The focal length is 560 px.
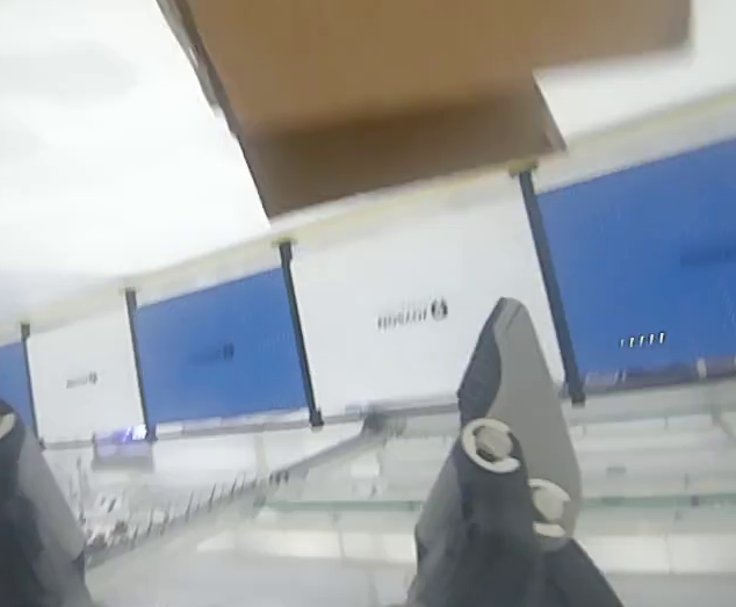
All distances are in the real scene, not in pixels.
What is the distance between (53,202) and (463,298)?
9.517 ft

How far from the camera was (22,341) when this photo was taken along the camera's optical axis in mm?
4574

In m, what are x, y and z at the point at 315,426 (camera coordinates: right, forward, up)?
(-0.326, 3.502, -0.768)

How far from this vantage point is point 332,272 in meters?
3.520

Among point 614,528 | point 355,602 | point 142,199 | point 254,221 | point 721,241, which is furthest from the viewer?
point 355,602

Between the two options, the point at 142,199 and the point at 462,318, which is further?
the point at 462,318

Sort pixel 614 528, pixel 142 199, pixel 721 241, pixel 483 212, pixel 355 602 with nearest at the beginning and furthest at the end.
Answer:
pixel 142 199
pixel 721 241
pixel 483 212
pixel 614 528
pixel 355 602

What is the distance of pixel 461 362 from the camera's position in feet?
10.438

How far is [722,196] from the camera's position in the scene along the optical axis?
9.038 feet

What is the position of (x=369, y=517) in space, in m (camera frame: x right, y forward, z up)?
(0.017, 5.221, -1.959)

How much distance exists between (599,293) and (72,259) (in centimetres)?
273.3

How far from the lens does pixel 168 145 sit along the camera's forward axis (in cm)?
34.1

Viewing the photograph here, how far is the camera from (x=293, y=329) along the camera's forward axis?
357.2 cm

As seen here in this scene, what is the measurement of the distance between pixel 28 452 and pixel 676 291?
3.064 metres

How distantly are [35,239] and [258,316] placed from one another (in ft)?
10.619

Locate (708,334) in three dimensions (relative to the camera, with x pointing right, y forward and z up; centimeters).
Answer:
(148.6, 274.8, -13.8)

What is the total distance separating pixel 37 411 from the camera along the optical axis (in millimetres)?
4495

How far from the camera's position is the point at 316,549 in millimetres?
5304

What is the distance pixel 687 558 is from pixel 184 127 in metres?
4.811

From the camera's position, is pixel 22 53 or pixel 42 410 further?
pixel 42 410

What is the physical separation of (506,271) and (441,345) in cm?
52.3

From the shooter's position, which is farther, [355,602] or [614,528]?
[355,602]

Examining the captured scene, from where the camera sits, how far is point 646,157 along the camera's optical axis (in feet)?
9.621
